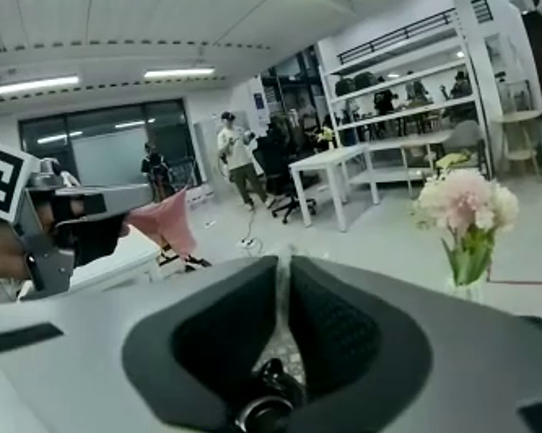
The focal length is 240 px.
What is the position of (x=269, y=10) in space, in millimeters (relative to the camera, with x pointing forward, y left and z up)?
(2492, 53, 2682)

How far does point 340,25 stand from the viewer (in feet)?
9.705

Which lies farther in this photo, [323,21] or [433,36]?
[323,21]

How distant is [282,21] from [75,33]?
284.6cm

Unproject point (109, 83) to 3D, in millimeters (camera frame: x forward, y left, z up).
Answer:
(3729, 3131, 2286)

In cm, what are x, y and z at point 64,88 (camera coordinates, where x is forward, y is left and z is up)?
(327.9, 378.9, 197.7)

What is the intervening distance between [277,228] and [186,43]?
3.012 metres

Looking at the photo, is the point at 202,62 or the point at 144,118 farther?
the point at 144,118

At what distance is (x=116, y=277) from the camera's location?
91.8 cm

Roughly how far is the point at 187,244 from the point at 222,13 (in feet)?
9.093

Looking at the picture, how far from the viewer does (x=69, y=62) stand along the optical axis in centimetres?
225.5

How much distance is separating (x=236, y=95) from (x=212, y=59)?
1.445 metres

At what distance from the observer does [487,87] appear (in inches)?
75.24

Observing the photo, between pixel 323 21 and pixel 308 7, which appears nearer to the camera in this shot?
pixel 308 7

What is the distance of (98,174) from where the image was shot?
4.392 metres

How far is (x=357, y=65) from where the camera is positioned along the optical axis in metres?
2.786

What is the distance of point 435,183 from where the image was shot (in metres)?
0.307

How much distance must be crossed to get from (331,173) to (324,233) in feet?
2.099

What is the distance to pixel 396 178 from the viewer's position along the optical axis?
9.385 feet

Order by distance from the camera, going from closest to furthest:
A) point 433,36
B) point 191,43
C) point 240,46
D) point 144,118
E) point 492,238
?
point 492,238, point 433,36, point 191,43, point 240,46, point 144,118

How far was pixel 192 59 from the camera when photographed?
3.532 meters

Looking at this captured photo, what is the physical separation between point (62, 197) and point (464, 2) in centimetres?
367.8

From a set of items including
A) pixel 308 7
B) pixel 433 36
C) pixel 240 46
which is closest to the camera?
pixel 433 36
